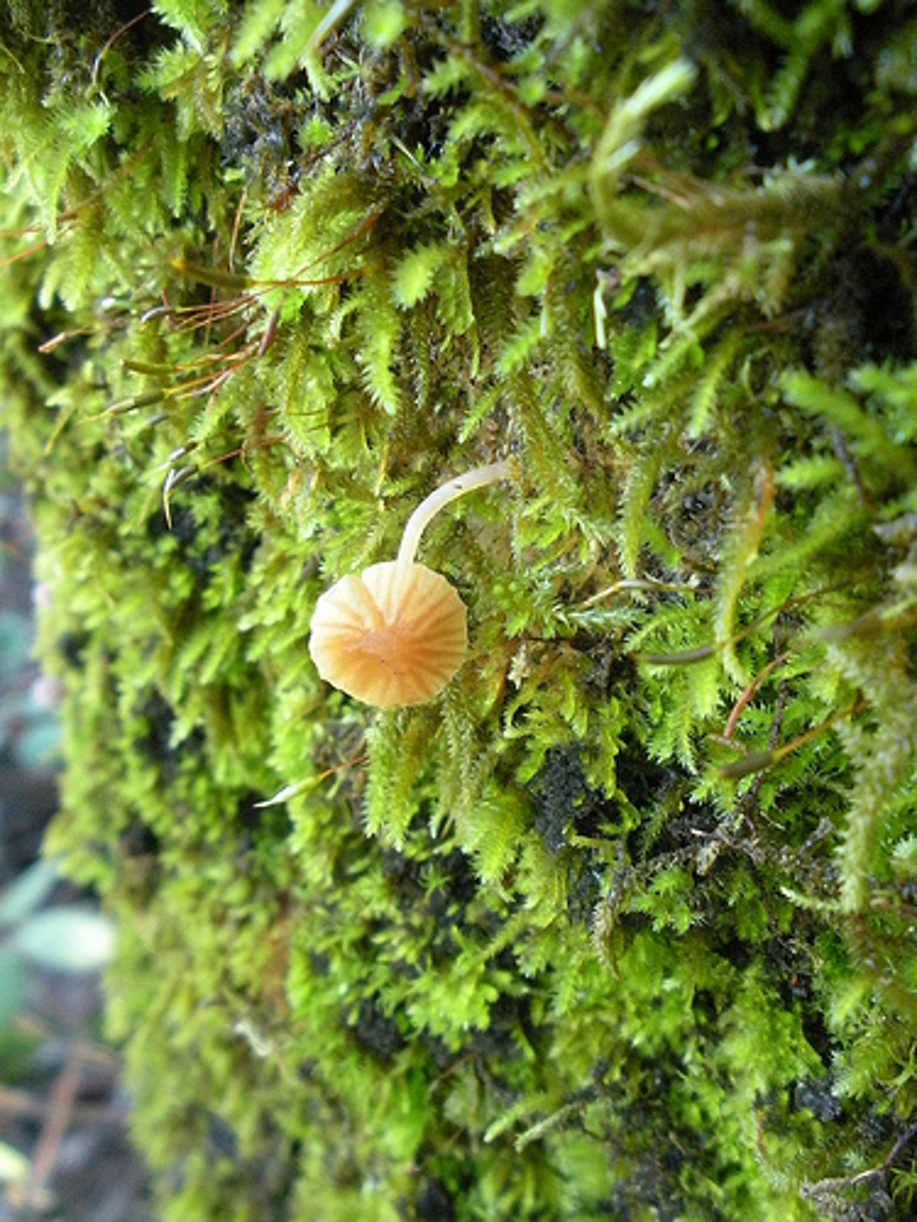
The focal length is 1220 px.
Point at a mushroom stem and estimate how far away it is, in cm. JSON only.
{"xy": [446, 499], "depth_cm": 6.2}
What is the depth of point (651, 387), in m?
0.054
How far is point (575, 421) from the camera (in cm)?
6.0
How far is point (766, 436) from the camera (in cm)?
5.3
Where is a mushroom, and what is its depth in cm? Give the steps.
Pixel: (397, 617)
Opposite edges: (355, 695), (492, 463)
Apparent size = √((492 - 355)² + (695 - 463)²) = 269 px
Real size ≈ 1.3 cm
Distance from the camera = focal length × real size / apparent size = 1220 × 1.3 / 269 = 5.9 cm
